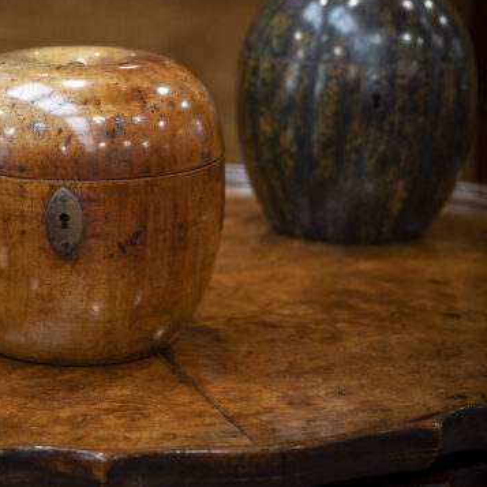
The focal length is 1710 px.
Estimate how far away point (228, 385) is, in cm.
69.7
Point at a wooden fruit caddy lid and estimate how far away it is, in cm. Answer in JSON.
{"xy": [78, 115], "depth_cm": 68.1}
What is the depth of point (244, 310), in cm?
78.3
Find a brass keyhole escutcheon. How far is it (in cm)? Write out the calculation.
Position in the image: (64, 223)
Opposite edges: (64, 187), (64, 258)
Span in the image = 258 - 187 = 71 px
Actual span ≈ 2.8 cm
Depth = focal length · actual span / span in the image = 1710 · 2.8 / 71 = 67.4 cm
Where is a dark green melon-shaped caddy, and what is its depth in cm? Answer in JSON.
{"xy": [355, 102], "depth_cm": 85.2}
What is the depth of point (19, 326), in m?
0.706
